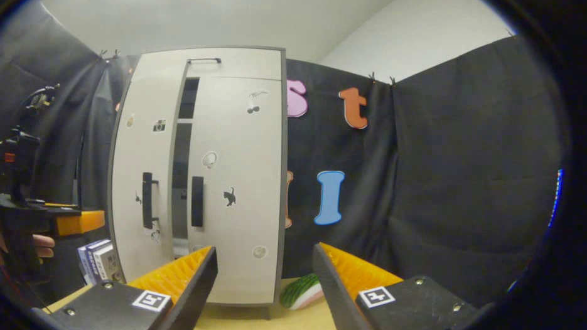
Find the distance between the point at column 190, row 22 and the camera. Roughly 141.5 centimeters.
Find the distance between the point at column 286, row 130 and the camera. Roughly 56.4 centimeters.
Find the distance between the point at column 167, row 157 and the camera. Roughly 45.5 centimeters.
